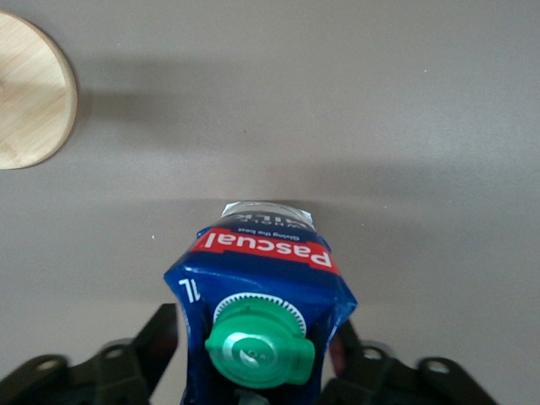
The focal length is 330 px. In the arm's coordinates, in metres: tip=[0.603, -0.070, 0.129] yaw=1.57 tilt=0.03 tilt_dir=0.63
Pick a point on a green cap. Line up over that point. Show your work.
Green cap: pixel (257, 346)
Where the gripper would land: (258, 259)
Gap right in the picture ≈ 0.005 m
Gap up in the picture ≈ 0.027 m, after correcting for the viewing angle (in raw pixels, the point is below the landing spot)
Picture right, in the arm's axes = (cos(yaw), sin(yaw)) = (cos(1.57), sin(1.57)) = (0.001, 1.000)
Picture up, in the arm's axes = (-sin(yaw), cos(yaw)) = (-1.000, 0.001)
Move = gap right × picture right + gap up × picture up = 0.005 × (0.001, 1.000) + 0.027 × (-1.000, 0.001) = (-0.027, 0.005) m
Target = tip + move = (0.603, -0.070) + (-0.027, 0.005) = (0.576, -0.065) m
Distance to move = √((-0.027)² + 0.005²) = 0.027 m
Lined up to begin with (within 0.02 m)? 0.027 ≥ 0.02, so no
